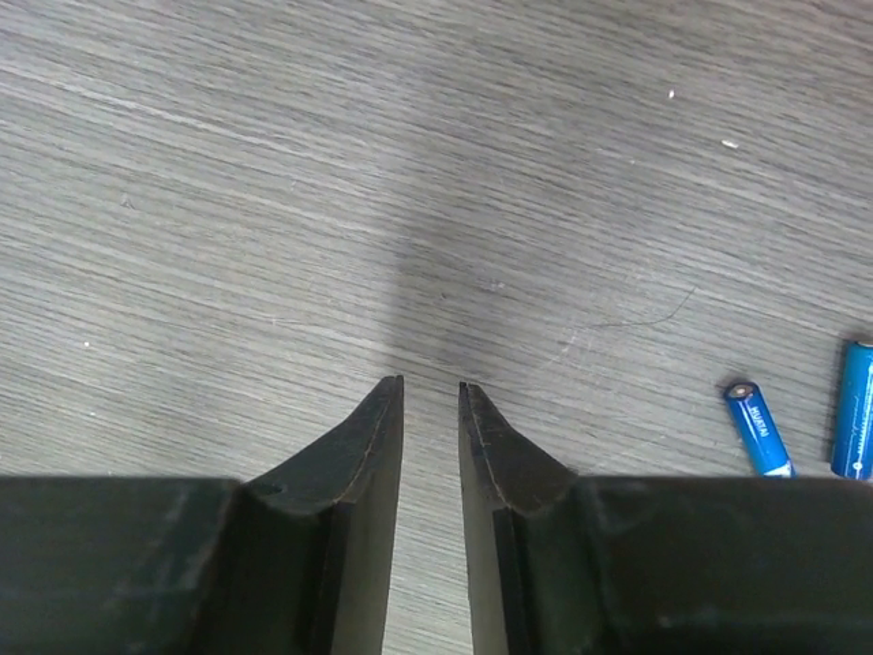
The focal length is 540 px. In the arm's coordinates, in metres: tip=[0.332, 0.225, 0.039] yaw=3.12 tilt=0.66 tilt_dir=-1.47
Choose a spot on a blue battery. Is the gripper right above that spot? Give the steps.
Blue battery: at (744, 399)
Spot straight below the gripper: (436, 367)
Error right in the picture ≈ 0.093 m
Error up in the picture ≈ -0.005 m
Picture right, in the arm's axes = (cos(yaw), sin(yaw)) = (cos(3.12), sin(3.12)) = (-1.000, 0.022)
Picture up, in the arm's axes = (-sin(yaw), cos(yaw)) = (-0.022, -1.000)
Move = error right * picture right + error up * picture up = 0.093 * (-1.000, 0.022) + (-0.005) * (-0.022, -1.000) = (-0.093, 0.007) m
New position = tip + move = (0.332, 0.225) + (-0.093, 0.007) = (0.239, 0.232) m
Length of the move = sqrt((-0.093)^2 + 0.007^2) = 0.093 m
Lined up (within 0.02 m)? 0.093 >= 0.02, so no
